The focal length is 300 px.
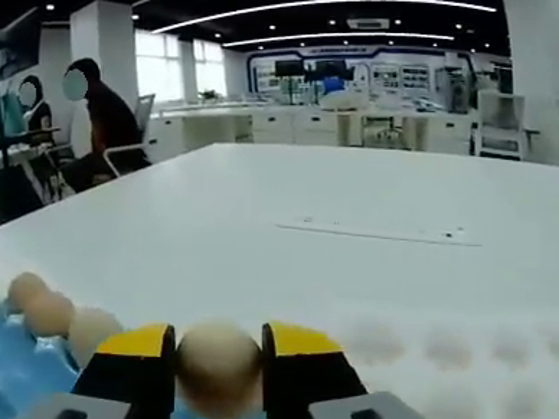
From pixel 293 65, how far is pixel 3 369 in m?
5.874

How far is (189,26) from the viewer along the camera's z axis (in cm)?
494.1

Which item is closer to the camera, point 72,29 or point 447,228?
point 447,228

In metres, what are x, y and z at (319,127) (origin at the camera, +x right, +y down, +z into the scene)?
(0.350, -0.683, 2.505)

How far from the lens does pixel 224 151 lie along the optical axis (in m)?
0.913

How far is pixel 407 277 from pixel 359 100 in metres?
2.711

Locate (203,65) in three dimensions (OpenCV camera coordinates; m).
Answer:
(-1.409, -2.840, 5.379)

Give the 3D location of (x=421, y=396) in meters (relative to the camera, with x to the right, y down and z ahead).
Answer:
(0.083, 0.102, 0.131)

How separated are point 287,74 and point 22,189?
16.158ft

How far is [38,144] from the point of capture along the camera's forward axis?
1.584m

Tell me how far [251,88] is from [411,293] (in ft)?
20.530

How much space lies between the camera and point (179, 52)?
534.0cm

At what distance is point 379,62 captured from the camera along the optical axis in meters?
5.513

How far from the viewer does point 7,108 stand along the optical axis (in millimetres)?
1078

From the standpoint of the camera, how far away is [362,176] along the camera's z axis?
62.5 cm

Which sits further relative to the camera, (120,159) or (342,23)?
(342,23)

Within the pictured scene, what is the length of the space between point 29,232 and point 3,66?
5.138 ft

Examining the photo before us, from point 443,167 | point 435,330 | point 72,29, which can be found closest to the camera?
point 435,330

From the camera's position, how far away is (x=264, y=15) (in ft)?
16.231

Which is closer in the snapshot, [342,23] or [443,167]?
[443,167]

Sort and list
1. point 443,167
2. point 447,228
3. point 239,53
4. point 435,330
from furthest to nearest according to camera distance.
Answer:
point 239,53 > point 443,167 > point 447,228 > point 435,330

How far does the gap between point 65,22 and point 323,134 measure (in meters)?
4.642

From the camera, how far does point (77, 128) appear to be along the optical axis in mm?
2116
